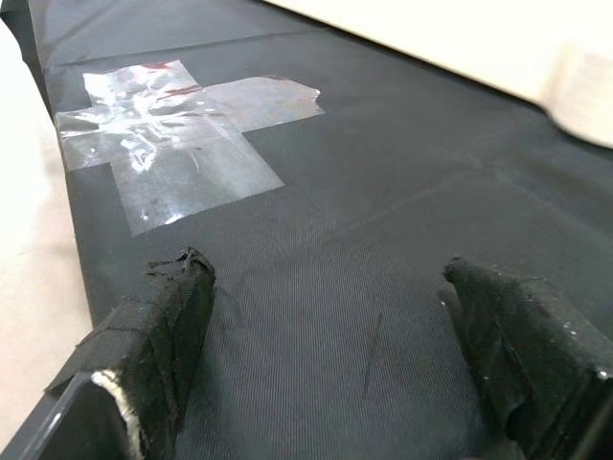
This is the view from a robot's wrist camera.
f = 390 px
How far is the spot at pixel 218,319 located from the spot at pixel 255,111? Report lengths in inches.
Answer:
roughly 5.8 inches
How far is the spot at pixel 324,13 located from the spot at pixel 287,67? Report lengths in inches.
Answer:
roughly 3.6 inches
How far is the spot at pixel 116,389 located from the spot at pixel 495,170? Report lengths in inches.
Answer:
roughly 7.2 inches
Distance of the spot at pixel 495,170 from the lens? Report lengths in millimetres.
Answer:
roughly 187 millimetres
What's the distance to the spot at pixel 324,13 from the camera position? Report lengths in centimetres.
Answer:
roughly 33.0 centimetres
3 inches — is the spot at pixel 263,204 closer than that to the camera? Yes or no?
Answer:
no
